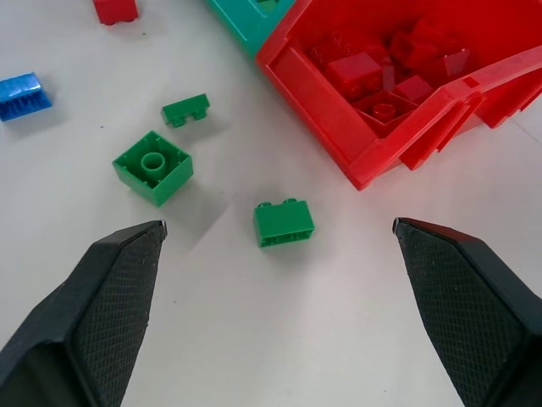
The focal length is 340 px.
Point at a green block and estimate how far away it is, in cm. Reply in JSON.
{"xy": [155, 169], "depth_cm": 19.1}
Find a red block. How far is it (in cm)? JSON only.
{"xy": [356, 75], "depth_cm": 21.1}
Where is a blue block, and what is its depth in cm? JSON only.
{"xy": [23, 97], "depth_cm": 22.5}
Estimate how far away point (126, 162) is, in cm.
19.4
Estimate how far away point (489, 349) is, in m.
0.06
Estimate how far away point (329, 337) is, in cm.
17.5
